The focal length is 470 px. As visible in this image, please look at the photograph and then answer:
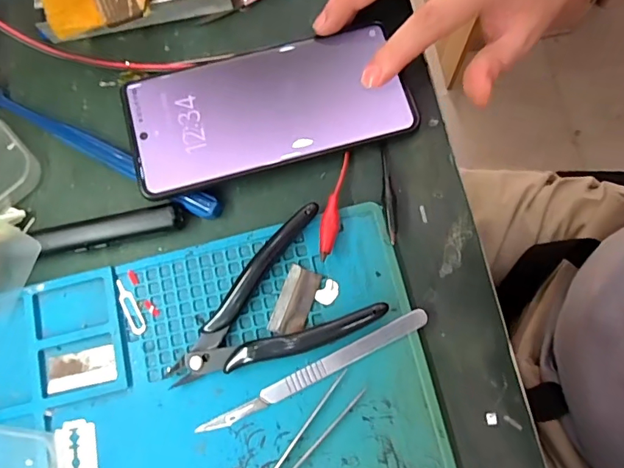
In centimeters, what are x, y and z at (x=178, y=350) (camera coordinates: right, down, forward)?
(-7.4, 6.5, 26.1)

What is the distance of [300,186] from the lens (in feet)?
0.92

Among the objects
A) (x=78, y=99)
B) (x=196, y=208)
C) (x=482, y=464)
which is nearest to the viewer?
(x=482, y=464)

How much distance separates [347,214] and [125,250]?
13.4 centimetres

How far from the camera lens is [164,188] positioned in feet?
0.86

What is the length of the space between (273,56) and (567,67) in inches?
40.57

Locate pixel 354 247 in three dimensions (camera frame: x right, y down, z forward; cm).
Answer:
(2.4, 0.8, 26.8)

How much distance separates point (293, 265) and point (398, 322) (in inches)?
2.61

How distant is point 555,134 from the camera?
41.50 inches

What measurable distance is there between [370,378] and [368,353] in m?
0.01

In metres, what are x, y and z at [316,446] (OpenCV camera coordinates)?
(0.002, 0.111, 0.246)

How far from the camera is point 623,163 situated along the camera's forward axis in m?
1.04

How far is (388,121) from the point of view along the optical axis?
0.27 m

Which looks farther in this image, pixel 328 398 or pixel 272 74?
pixel 272 74

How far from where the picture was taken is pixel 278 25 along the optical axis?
304 mm

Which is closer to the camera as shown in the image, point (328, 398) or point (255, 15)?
point (328, 398)

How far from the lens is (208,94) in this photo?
0.913ft

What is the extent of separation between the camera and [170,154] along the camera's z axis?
26.8 cm

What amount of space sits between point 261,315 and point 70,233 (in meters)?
0.12

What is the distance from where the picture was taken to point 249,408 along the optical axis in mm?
250

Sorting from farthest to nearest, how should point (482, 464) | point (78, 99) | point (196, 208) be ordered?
1. point (78, 99)
2. point (196, 208)
3. point (482, 464)

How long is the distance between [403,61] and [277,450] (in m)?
0.22
